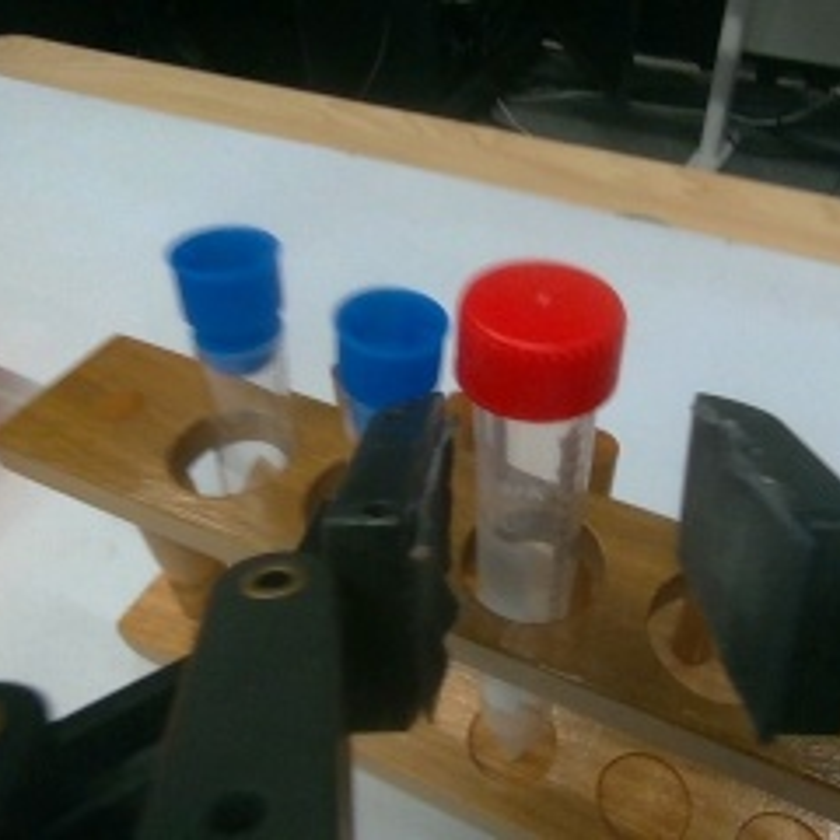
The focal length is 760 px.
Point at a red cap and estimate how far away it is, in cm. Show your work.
Position in the image: (540, 316)
Opposite edges: (460, 341), (621, 341)
Size in pixels = 621 − 460 = 161 px
Actual size ≈ 1.9 cm
Distance from the camera = focal length × actual size ÷ size in pixels = 760 × 1.9 ÷ 161 = 9.0 cm
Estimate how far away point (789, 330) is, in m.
0.295
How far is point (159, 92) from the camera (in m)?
0.514
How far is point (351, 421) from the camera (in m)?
0.113
